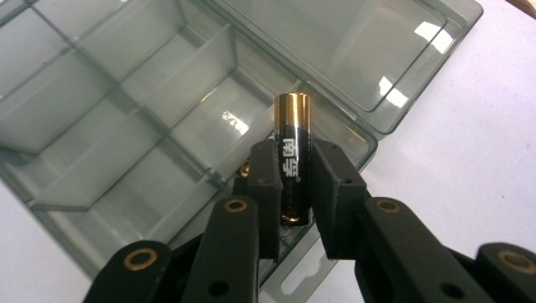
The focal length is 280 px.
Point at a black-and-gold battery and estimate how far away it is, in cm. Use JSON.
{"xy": [292, 104], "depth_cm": 8.9}
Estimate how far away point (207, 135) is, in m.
0.170
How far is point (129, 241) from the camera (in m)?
0.156
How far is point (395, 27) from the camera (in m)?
0.191
